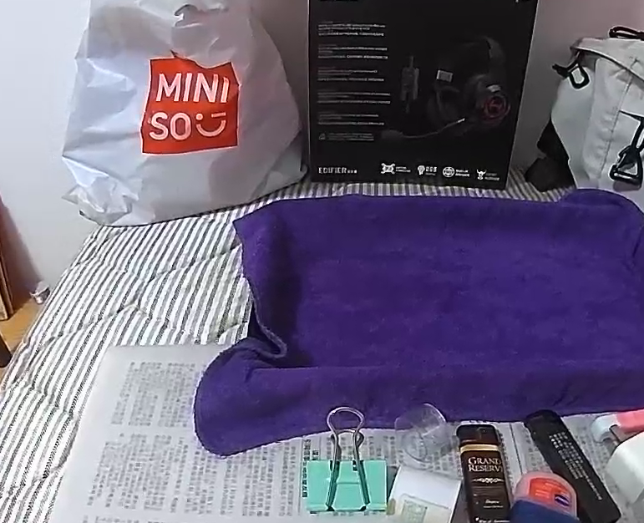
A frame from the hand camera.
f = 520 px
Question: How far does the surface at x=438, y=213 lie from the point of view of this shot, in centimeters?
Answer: ~43.5 centimeters

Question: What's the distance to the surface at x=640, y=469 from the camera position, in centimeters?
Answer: ~21.5 centimeters

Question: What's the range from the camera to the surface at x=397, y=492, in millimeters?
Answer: ~219 millimeters

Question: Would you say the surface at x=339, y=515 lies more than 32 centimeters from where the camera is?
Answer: nope

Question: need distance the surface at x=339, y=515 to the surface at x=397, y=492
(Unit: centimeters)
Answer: ~3.8 centimeters

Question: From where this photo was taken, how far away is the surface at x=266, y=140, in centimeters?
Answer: ~48.9 centimeters

